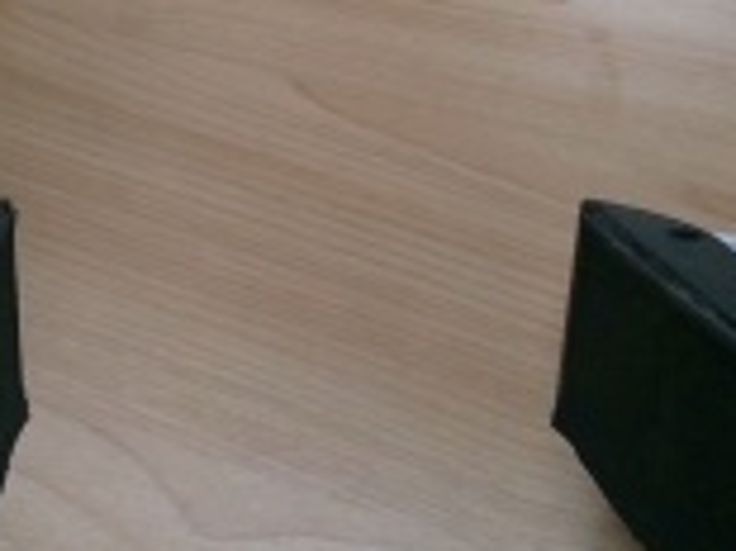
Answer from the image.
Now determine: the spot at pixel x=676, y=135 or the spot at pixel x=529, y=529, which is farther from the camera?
the spot at pixel x=676, y=135
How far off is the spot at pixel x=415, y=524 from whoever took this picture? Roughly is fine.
19 centimeters
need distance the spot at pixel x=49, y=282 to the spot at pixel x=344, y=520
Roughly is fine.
8 centimeters
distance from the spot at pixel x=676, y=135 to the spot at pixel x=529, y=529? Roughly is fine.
10 centimeters
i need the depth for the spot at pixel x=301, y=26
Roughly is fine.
26 centimeters
